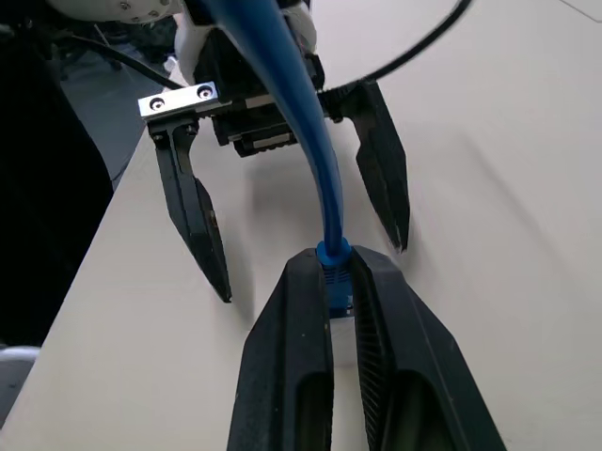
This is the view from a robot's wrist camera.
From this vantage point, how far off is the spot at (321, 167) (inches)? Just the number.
2.7
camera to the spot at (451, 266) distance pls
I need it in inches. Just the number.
6.8
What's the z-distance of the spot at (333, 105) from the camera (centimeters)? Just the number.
18.1
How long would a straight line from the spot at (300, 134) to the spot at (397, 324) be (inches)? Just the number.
1.5
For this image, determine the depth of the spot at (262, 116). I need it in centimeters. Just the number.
16.2
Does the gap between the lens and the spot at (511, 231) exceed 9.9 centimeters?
yes
